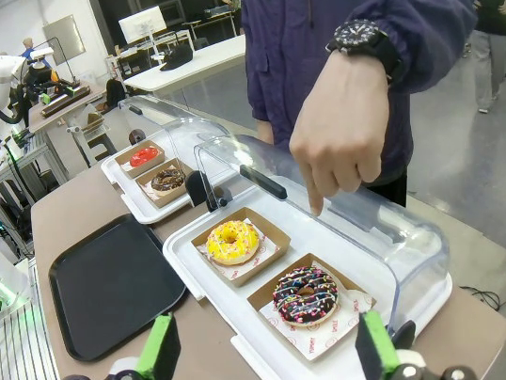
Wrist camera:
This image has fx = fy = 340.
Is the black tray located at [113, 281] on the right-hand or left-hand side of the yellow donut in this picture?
left
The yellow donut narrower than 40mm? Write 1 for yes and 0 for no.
0
